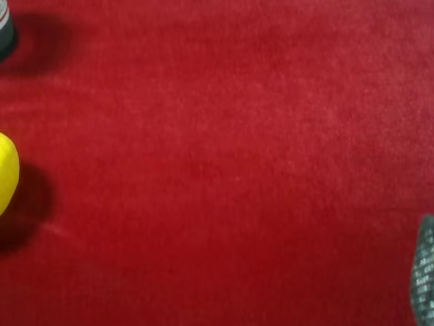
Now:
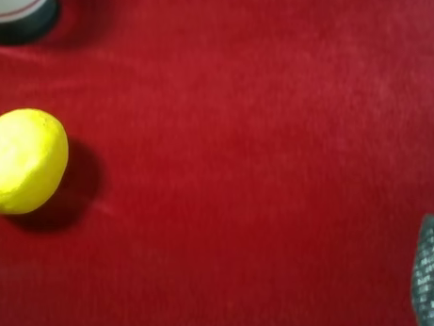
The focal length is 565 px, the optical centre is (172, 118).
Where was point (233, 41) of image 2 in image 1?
[187, 71]
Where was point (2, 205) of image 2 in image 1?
out of view
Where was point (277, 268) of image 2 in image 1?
[229, 288]
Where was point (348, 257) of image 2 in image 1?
[299, 276]
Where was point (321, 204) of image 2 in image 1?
[273, 225]
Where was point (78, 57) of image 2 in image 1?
[34, 83]
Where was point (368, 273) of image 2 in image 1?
[319, 291]
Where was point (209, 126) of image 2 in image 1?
[163, 150]
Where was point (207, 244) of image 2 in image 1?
[159, 264]
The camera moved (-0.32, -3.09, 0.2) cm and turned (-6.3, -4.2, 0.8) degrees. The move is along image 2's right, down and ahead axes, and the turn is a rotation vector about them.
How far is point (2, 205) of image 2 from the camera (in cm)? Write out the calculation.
Same point in image 1: out of view, so can't triangulate
Estimated depth ≈ 38.1 cm
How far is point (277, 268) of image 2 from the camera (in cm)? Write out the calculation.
Same point in image 1: (229, 288)
Lens distortion: small
Corrected for the turn = (229, 288) rotated by (6.3, 4.2, -0.8) degrees = (271, 222)
Shift in y = 222 - 268 = -46 px
Pixels from centre = 222 - 118 = 104 px
Depth = (focal length · move down - pixels from centre · move ahead) / shift = (565 · (-3.09) - 104 · 0.2) / (-46) = (-1745.85 - 20.8) / (-46) = -1766.65 / (-46) = 38.4 cm
